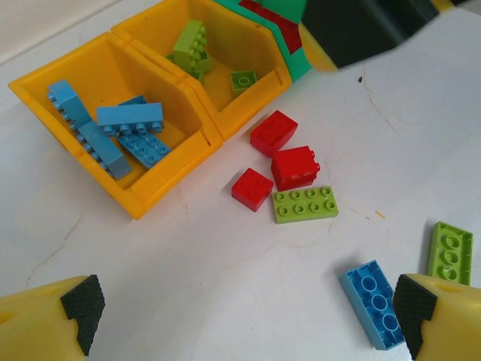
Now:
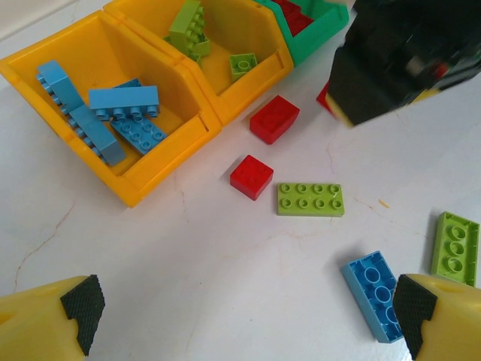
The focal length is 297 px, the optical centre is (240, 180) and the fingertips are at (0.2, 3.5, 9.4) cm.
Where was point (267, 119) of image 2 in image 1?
[267, 133]
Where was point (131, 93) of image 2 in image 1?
[137, 110]
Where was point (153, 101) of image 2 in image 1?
[158, 117]
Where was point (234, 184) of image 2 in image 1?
[235, 196]
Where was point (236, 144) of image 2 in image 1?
[237, 157]
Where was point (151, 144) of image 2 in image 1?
[155, 158]
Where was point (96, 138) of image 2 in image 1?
[103, 152]
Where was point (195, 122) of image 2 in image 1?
[197, 136]
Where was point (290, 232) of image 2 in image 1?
[289, 242]
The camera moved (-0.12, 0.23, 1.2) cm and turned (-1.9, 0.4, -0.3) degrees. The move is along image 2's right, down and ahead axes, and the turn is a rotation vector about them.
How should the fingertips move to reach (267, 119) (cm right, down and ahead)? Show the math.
Same point in image 1: (267, 133)
Lens distortion: small
With the camera's turn undone = (267, 133) rotated by (1.9, -0.4, 0.3) degrees = (265, 123)
Parallax in y = 123 - 119 = 4 px, too small to triangulate
Depth ~ 31.8 cm
Right of the camera = (x - centre x) * depth / focal length = (267 - 240) * 31.8 / 297 = 2.9 cm
Down from the camera = (y - centre y) * depth / focal length = (119 - 180) * 31.8 / 297 = -6.5 cm
Offset = (right, down, depth) - fingertips = (2.9, -6.5, 31.8) - (0.2, 3.5, 9.4) = (2.7, -10.0, 22.4) cm
If I closed now, would that point be between the fingertips? no
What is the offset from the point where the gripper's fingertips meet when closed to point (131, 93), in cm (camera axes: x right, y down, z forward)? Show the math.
Same point in image 1: (137, 110)
Lens distortion: small
With the camera's turn undone = (137, 110) rotated by (1.9, -0.4, 0.3) degrees = (134, 99)
Parallax in y = 99 - 93 = 6 px, too small to triangulate
Depth ~ 28.4 cm
Right of the camera = (x - centre x) * depth / focal length = (131 - 240) * 28.4 / 297 = -10.4 cm
Down from the camera = (y - centre y) * depth / focal length = (93 - 180) * 28.4 / 297 = -8.3 cm
Offset = (right, down, depth) - fingertips = (-10.4, -8.3, 28.4) - (0.2, 3.5, 9.4) = (-10.6, -11.8, 19.0) cm
If I closed now, would that point be between the fingertips? no
